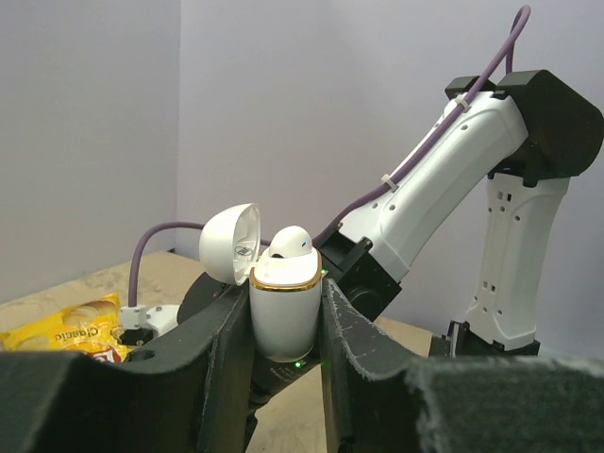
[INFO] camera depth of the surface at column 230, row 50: 0.84 m
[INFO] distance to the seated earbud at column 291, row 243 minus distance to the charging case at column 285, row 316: 0.02 m
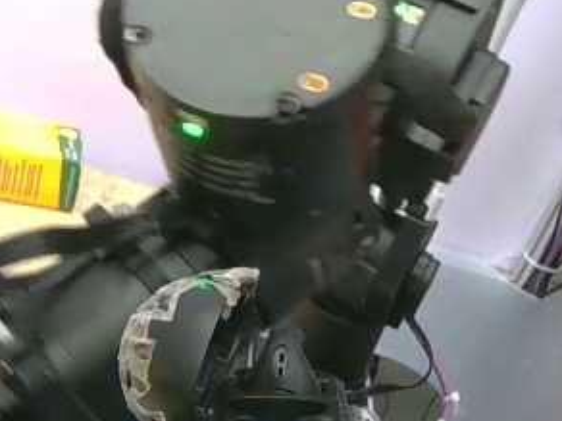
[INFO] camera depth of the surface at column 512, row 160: 0.76 m
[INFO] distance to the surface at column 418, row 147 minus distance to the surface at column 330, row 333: -0.24 m
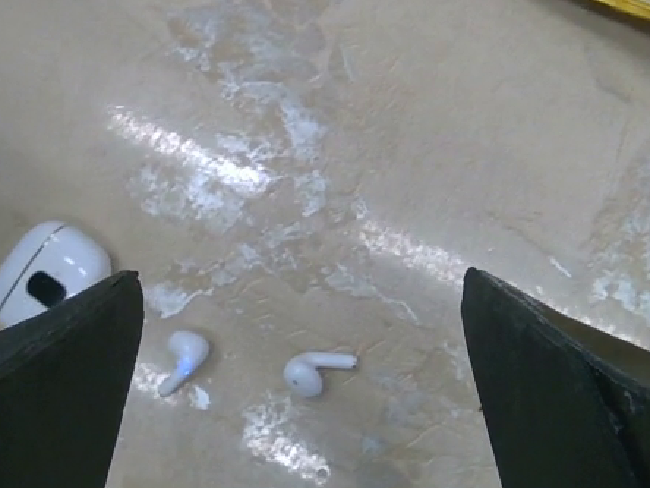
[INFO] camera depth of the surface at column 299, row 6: 0.28 m
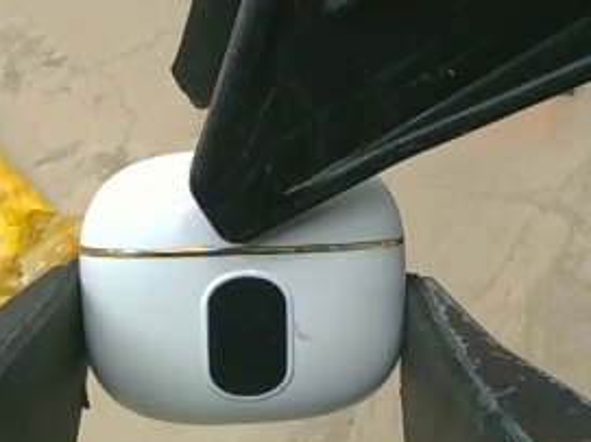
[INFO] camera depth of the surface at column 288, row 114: 0.12 m
